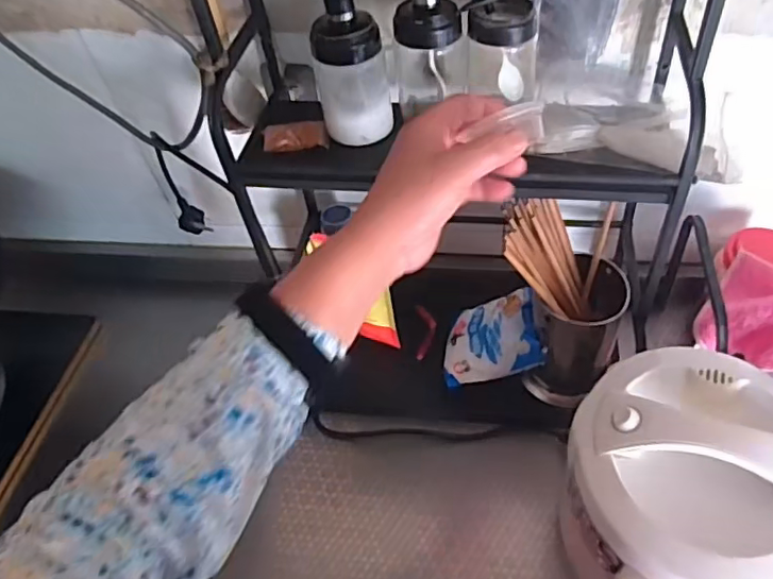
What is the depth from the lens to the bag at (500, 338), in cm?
72.6
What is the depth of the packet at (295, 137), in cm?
56.7
